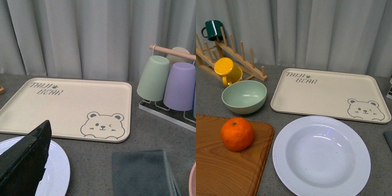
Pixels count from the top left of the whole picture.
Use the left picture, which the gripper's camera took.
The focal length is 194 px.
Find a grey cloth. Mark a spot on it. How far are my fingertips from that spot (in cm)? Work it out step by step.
Where the fingertips would meet: pixel (126, 125), depth ≈ 10.0 cm
Grey cloth: pixel (142, 174), depth ≈ 38.1 cm
Ahead = object depth − fingertip depth = 38.1 − 10.0 = 28.1 cm
Right of the fingertips ≈ 5.4 cm
Down from the fingertips ≈ 16.1 cm
Straight-line distance = √(ahead² + right² + down²) = √(28.1² + 5.4² + 16.1²) = 32.8 cm
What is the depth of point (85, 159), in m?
0.427
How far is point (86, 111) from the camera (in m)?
0.569
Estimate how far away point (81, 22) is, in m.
0.637
